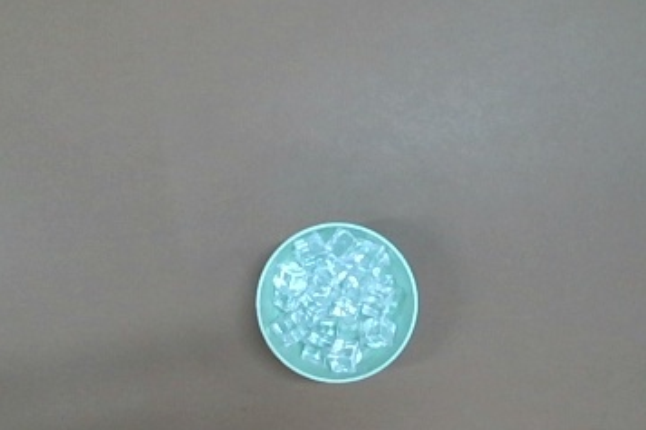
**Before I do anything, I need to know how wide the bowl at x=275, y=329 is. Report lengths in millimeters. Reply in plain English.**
The real-world width of the bowl at x=275, y=329 is close to 136mm.

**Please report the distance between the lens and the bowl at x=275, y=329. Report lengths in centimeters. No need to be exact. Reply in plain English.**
The bowl at x=275, y=329 is at a depth of 60cm.

